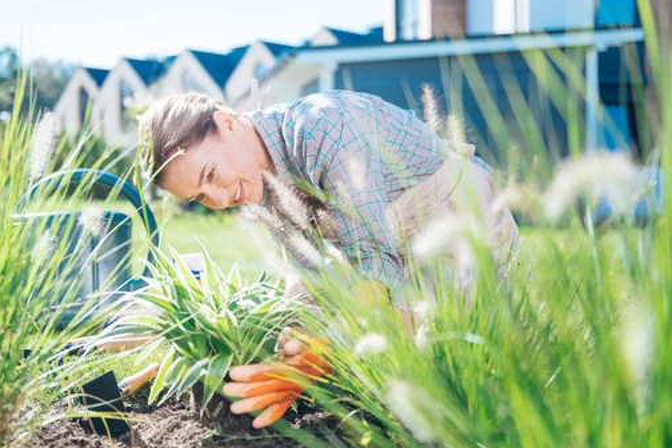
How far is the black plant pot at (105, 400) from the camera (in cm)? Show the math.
Edges: (97, 376), (115, 437)
Actual span ≈ 18.1 cm
Apparent span = √((115 - 97)² + (437 - 376)²) = 64 px
Focal length ≈ 800 px
Distance from the camera = focal length × actual span / apparent span = 800 × 18.1 / 64 = 226.3 cm
